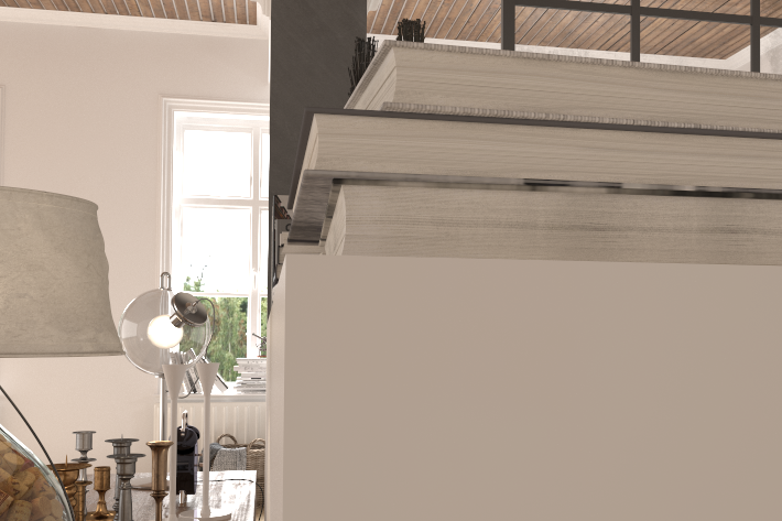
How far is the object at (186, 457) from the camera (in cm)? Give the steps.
Opposite edges: (186, 411), (184, 503)
Actual size: about 17.0 cm
Size in the image = sqrt((186 - 184)^2 + (503 - 411)^2) = 92 px
Focal length: about 980 px
Depth = focal length * actual size / size in the image = 980 * 17.0 / 92 = 181.1 cm
